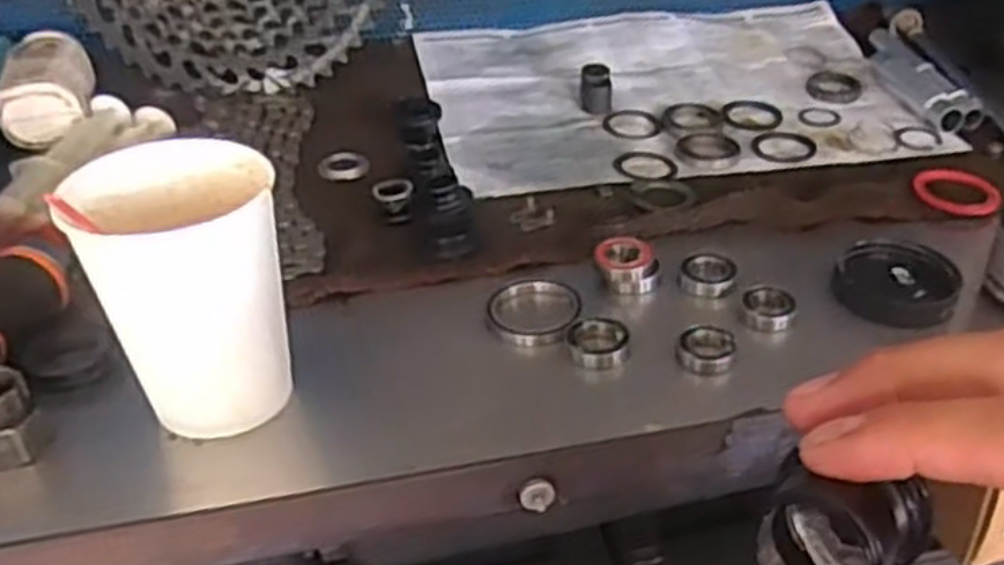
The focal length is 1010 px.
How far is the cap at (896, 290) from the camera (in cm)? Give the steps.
Endpoints: (830, 284), (963, 284)
True size ≈ 6.1 cm
Size in pixels = 963 − 830 = 133 px
Depth = focal length × true size / size in pixels = 1010 × 6.1 / 133 = 46.3 cm
